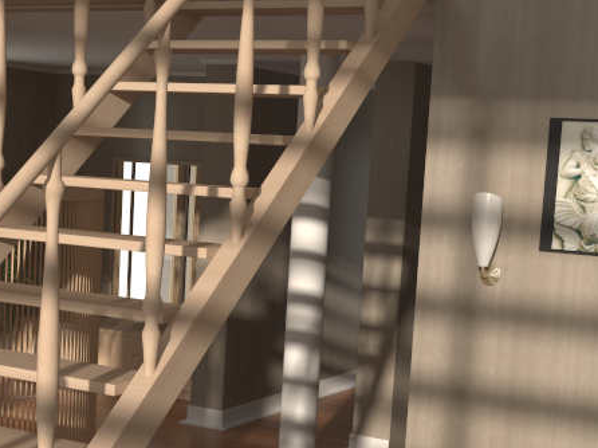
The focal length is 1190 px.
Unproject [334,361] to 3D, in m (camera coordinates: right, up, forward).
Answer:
(0.28, -1.08, 9.27)

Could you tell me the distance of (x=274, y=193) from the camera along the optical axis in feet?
11.9

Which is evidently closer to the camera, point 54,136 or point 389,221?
point 54,136

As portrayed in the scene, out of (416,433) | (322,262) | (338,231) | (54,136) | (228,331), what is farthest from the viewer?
(338,231)

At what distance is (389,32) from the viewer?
14.0 feet

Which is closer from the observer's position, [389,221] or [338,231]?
[389,221]

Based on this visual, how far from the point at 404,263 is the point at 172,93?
124 inches

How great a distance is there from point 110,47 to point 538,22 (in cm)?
346

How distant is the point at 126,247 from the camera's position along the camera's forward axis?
354 cm

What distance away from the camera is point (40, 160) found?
2661 mm

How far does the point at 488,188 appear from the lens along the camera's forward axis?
179 inches

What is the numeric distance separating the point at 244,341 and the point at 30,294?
14.9 feet

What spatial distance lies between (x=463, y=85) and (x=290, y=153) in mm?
1101

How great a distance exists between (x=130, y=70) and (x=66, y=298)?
131cm

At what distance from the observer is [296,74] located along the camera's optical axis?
8320mm

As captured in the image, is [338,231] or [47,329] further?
[338,231]

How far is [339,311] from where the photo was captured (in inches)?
365

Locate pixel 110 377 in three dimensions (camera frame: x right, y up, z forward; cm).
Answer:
(-51, -41, 316)

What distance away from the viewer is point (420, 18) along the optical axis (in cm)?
502

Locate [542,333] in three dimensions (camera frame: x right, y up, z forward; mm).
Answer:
(911, -411, 4468)

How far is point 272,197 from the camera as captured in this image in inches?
142

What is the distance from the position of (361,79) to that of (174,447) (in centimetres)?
376

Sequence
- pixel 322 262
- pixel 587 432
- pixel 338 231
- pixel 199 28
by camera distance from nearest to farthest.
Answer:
1. pixel 587 432
2. pixel 199 28
3. pixel 322 262
4. pixel 338 231
